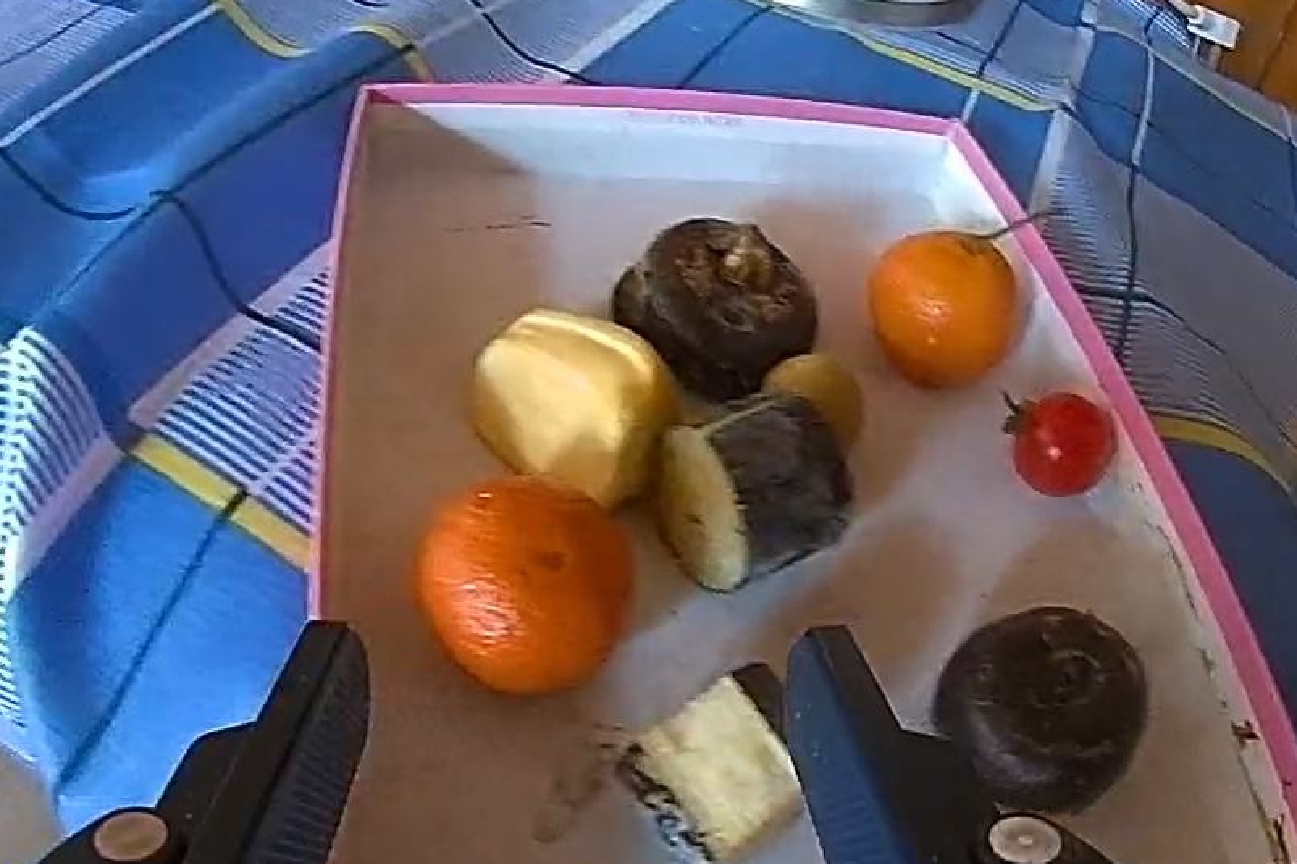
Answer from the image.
Q: Out of the red cherry tomato at 1060,433 and the orange at 520,566, which is the smaller object in actual size?
A: the red cherry tomato
Q: What horizontal direction, left or right, takes the red cherry tomato at 1060,433 to the orange at 520,566 in this picture?
A: left
Q: Which direction in the image, down or up, should the red cherry tomato at 1060,433 be moved toward the orange at 520,566?
A: down
